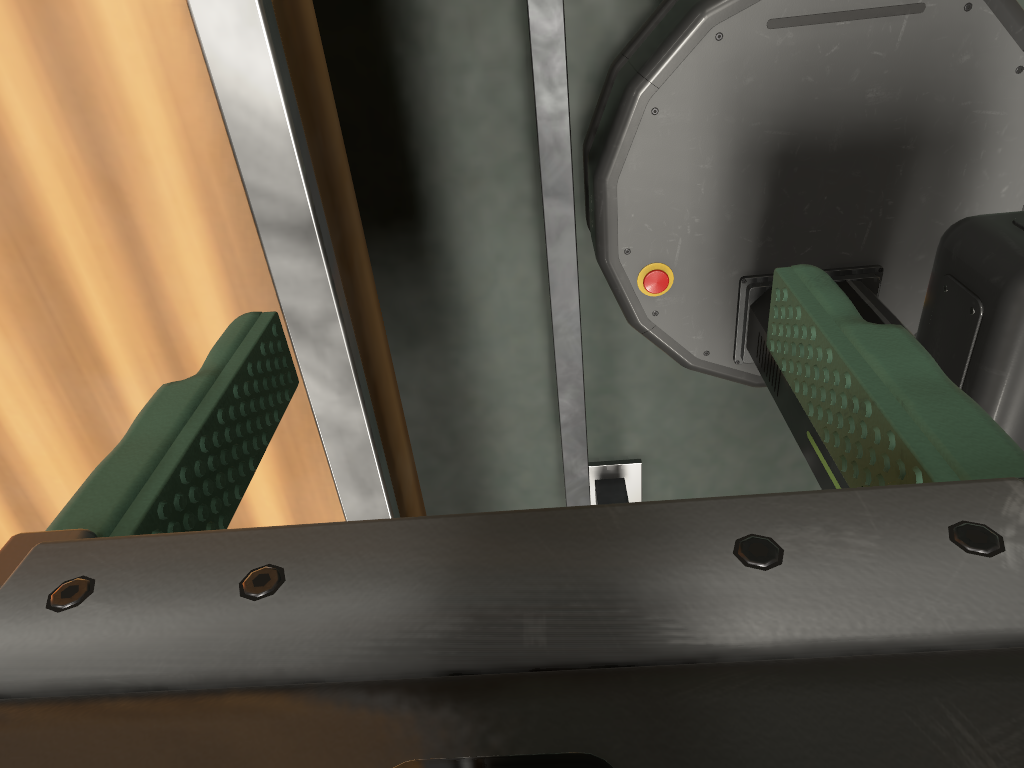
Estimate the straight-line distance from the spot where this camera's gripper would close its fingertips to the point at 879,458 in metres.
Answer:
0.081

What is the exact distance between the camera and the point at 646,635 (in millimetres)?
63

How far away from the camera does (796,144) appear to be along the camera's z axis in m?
0.832

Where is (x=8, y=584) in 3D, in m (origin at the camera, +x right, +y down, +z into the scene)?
(-0.055, 0.022, 0.076)

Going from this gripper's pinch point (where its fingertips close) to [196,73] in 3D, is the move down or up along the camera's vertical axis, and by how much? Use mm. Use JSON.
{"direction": "up", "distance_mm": 97}

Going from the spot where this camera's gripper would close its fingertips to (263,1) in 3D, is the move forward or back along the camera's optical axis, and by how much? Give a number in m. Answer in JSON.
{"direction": "forward", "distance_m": 0.066}

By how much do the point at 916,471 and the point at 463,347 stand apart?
118.9 cm

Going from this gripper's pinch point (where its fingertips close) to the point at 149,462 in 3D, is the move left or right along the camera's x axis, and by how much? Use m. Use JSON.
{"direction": "left", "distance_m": 0.061}

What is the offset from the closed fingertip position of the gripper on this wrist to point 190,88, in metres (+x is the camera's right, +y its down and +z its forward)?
(-0.118, -0.093, 0.090)

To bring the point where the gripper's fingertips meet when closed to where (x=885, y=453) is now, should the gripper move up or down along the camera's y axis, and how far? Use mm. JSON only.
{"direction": "down", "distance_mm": 24}

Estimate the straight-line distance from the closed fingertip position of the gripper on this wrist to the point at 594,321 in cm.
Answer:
109.3

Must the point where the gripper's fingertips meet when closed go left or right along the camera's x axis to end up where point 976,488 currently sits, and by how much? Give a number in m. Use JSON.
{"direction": "right", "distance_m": 0.046}

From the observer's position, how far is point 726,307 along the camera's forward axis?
3.109ft

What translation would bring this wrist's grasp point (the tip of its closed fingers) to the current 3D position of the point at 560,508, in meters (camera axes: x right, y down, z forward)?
(0.003, 0.027, -0.085)

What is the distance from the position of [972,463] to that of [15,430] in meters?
0.385

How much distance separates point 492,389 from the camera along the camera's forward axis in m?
1.323

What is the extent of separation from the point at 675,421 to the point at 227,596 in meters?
1.330

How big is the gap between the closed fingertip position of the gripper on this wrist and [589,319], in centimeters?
109.0

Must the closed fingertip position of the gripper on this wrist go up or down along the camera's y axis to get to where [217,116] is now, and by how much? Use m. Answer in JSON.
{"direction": "up", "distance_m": 0.085}

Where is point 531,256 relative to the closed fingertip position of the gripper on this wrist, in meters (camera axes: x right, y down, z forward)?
(0.030, -0.200, 1.016)
